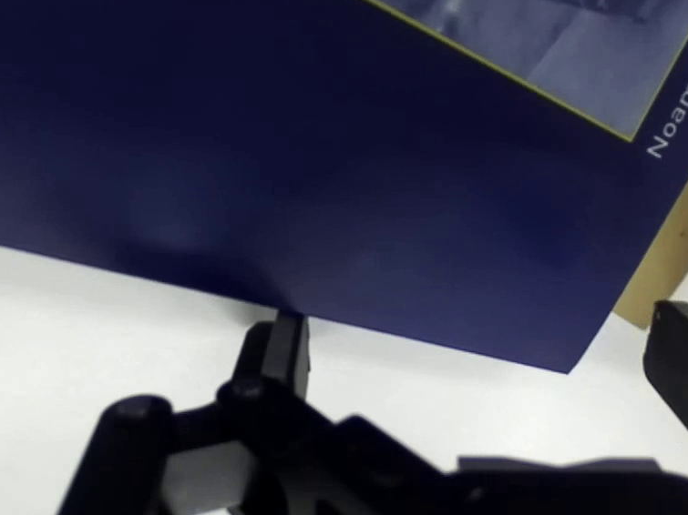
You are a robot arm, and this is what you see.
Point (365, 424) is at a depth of 9.8 cm.
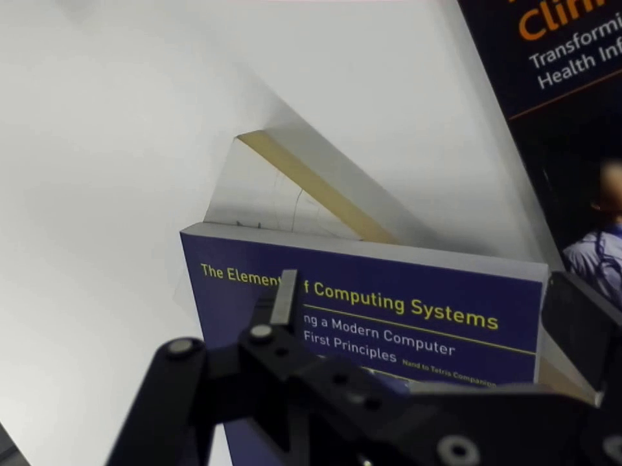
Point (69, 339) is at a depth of 49.8 cm.
